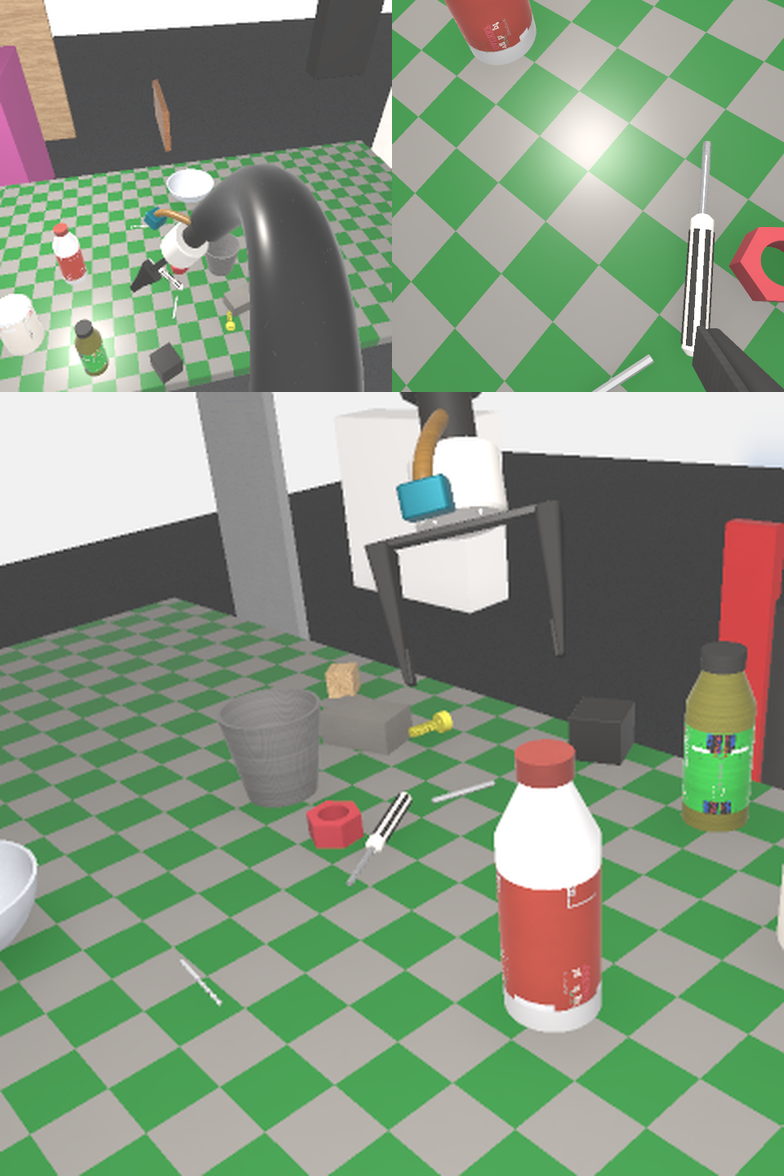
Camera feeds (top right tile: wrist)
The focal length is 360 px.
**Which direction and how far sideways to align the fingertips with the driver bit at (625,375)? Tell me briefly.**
Roughly 53 mm right.

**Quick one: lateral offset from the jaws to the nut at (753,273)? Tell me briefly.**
118 mm right to line up with the nut at (753,273).

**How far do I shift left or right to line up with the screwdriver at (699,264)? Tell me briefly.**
Looks like 94 mm right.

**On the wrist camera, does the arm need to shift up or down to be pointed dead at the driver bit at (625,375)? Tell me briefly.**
Down, toward the driver bit at (625,375).

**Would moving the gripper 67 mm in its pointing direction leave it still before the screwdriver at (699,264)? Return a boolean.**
True

